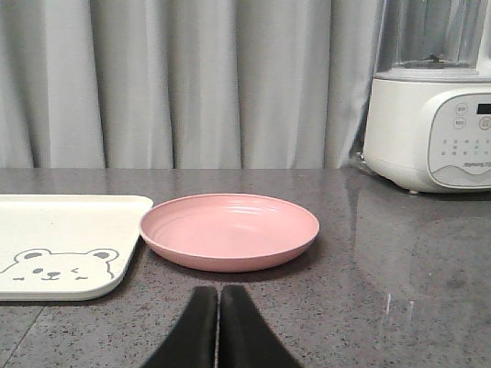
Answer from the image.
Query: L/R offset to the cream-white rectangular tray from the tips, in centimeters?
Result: 23.1 cm left
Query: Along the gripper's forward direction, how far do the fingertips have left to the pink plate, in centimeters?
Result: 37.7 cm
